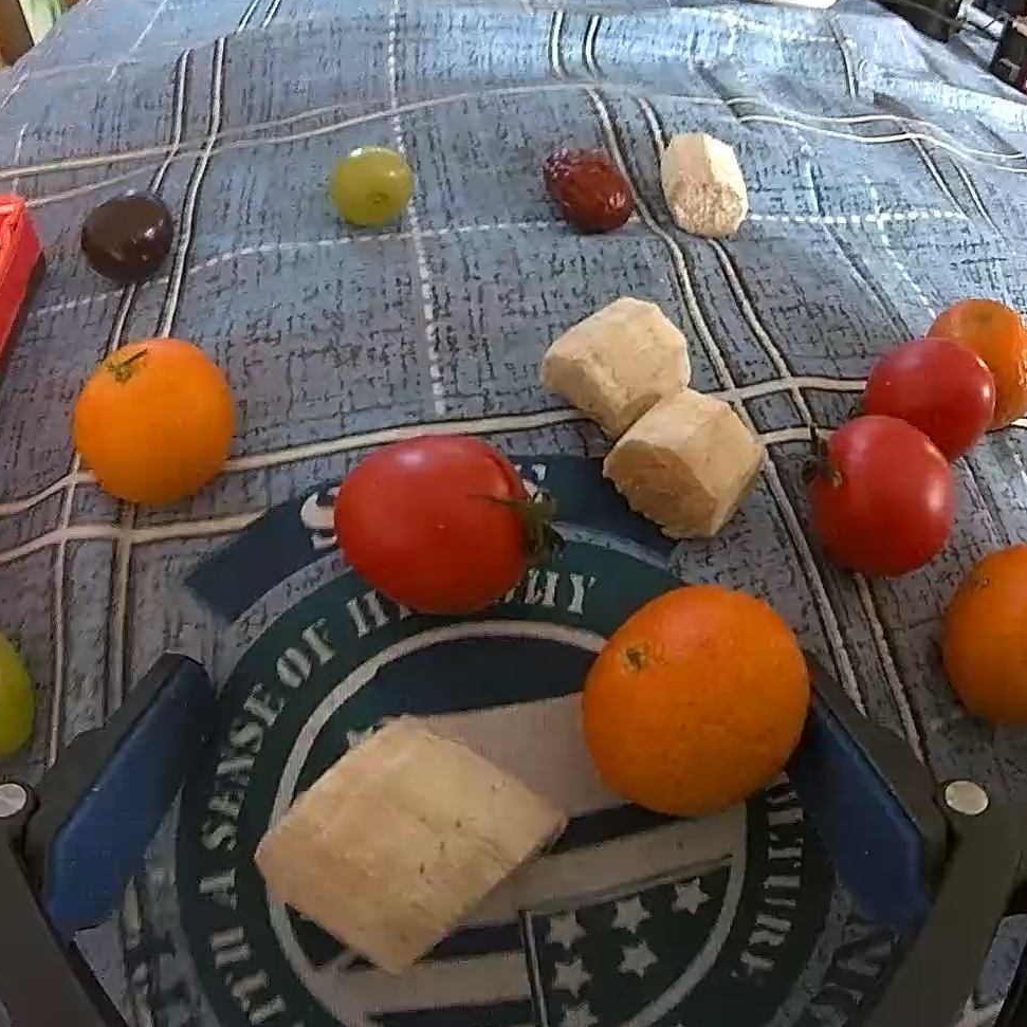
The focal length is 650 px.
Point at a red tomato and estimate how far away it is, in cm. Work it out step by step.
Pixel: (435, 521)
Edge pixels: (334, 529), (531, 521)
Size in the image = √((531 - 334)² + (529 - 521)²) = 197 px
Real size ≈ 3.3 cm
Distance from the camera = focal length · real size / size in the image = 650 · 3.3 / 197 = 10.9 cm
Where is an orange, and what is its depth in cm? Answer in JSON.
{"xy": [693, 699], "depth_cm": 8.4}
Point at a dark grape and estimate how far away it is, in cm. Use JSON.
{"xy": [128, 235], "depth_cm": 15.7}
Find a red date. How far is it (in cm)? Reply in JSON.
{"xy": [586, 189], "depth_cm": 16.8}
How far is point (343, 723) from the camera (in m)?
0.11
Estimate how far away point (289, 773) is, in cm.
10.2
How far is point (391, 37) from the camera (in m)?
0.22
